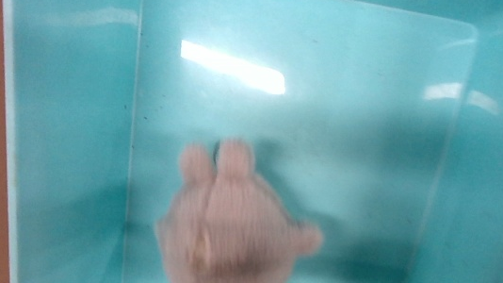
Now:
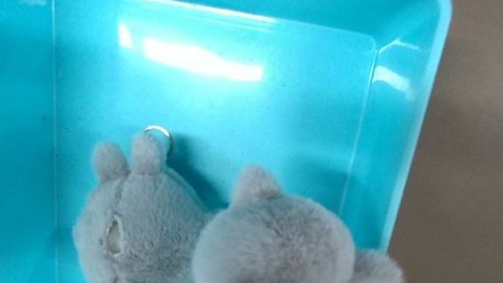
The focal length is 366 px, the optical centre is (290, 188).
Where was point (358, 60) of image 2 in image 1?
[458, 51]
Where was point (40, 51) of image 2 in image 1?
[128, 36]
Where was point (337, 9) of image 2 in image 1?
out of view
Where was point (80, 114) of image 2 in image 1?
[161, 103]
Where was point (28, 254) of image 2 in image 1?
[104, 248]
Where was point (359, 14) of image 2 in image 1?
out of view
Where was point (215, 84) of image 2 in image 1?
[306, 73]
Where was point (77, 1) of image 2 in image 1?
out of view
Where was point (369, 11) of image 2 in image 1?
out of view
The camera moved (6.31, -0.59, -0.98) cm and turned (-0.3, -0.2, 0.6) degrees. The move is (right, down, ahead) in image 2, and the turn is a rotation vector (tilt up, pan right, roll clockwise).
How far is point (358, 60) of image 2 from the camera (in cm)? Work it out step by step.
Same point in image 1: (458, 51)
Lens distortion: small
With the camera's turn undone = (458, 51) rotated by (0.3, 0.2, -0.6) degrees = (458, 47)
Disparity in x = 458 - 358 = 100 px
Pixels from centre = 458 - 290 = 168 px
Depth = (focal length · move right - pixels from centre · move ahead) / disparity = (366 · 6.31 - 168 · (-0.98)) / 100 = (2309.46 - (-164.64)) / 100 = 2474.1 / 100 = 24.7 cm
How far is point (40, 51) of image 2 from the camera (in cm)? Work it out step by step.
Same point in image 1: (128, 36)
Lens distortion: small
With the camera's turn undone = (128, 36) rotated by (0.3, 0.2, -0.6) degrees = (128, 36)
Disparity in x = 128 - 40 = 88 px
Pixels from centre = 128 - 290 = -162 px
Depth = (focal length · move right - pixels from centre · move ahead) / disparity = (366 · 6.31 - (-162) · (-0.98)) / 88 = (2309.46 - 158.76) / 88 = 2150.7 / 88 = 24.4 cm
